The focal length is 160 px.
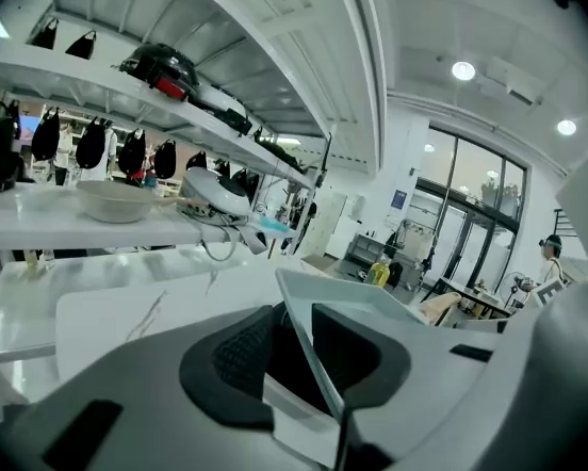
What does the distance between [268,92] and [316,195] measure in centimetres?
326.7

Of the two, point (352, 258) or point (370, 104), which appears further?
point (352, 258)

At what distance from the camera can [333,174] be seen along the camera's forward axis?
4.05m

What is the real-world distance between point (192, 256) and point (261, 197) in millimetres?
841

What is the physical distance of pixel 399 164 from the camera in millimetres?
3403

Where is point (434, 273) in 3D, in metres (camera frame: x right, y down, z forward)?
(3.545, 0.977, 3.322)

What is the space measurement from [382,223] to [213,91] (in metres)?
4.04

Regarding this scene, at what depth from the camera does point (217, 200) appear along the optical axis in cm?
67.3

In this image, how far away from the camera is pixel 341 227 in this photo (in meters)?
3.79

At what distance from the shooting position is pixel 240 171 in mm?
1289

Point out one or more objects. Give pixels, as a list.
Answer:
- thin pan (350,291)

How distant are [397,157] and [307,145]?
2325 mm

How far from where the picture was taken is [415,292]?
3.15m

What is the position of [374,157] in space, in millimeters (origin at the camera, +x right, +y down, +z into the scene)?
(1537, -1476, 2702)

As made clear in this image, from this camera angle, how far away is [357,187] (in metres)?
3.85

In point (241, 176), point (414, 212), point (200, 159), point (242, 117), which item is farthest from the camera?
point (414, 212)

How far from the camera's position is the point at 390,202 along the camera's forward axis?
356.1cm

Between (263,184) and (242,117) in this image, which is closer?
(242,117)
